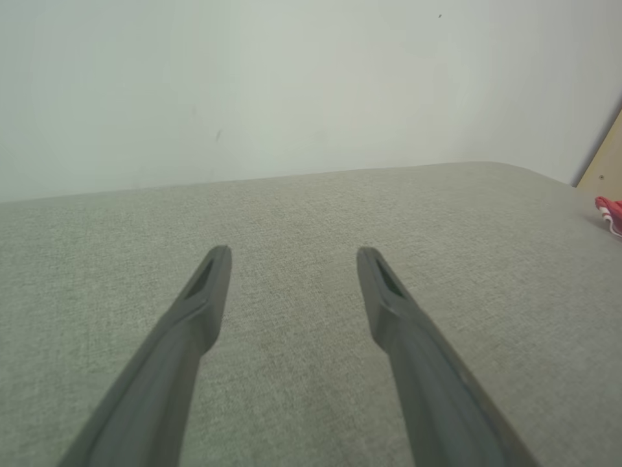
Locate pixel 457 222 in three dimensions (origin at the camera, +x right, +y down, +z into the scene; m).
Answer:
(0.128, -0.010, 0.287)

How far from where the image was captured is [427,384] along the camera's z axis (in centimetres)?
6.7

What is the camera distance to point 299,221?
0.790ft

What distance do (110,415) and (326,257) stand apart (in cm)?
15.9

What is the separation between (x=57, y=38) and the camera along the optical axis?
0.313 meters

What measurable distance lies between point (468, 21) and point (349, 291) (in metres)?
0.644

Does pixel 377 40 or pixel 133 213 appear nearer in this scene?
pixel 133 213

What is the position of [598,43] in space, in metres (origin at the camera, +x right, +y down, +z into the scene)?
(0.713, -0.473, 0.814)

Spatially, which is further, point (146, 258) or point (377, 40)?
point (377, 40)

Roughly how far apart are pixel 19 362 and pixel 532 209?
431 millimetres

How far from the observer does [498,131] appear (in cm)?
78.6

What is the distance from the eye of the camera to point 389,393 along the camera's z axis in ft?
0.422

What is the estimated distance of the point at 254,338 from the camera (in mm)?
138

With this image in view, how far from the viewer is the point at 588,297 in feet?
0.711

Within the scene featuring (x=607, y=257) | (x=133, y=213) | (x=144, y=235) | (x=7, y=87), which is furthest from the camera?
(x=7, y=87)

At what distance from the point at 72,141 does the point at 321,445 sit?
436mm

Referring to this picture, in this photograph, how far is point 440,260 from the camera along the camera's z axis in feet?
0.736

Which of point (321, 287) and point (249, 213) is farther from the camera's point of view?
point (249, 213)

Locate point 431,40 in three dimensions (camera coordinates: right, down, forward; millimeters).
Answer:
(211, -337, 574)

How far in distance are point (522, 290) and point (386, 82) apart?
18.36 inches

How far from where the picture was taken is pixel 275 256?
195mm

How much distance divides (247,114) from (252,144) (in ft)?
0.151

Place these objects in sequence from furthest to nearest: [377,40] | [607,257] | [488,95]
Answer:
[488,95], [377,40], [607,257]
